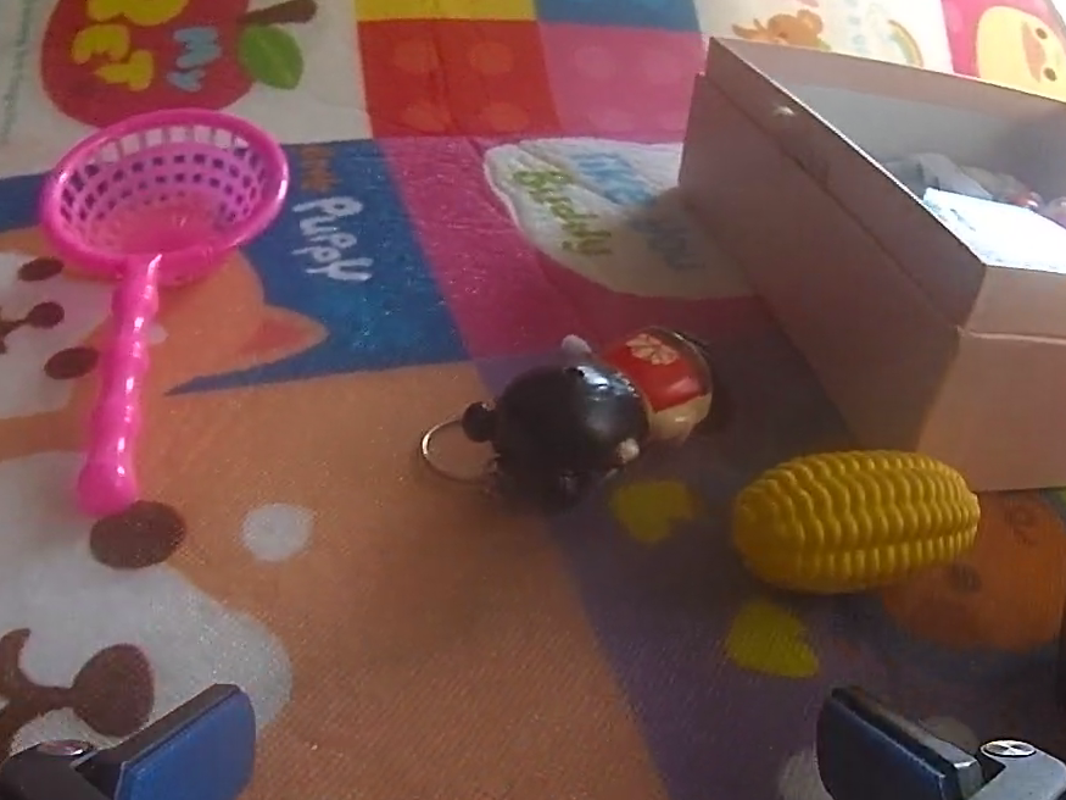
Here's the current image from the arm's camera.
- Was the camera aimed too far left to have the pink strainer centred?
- No.
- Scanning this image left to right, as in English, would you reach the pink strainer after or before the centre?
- Before.
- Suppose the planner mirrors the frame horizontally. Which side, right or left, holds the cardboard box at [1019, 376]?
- Left.
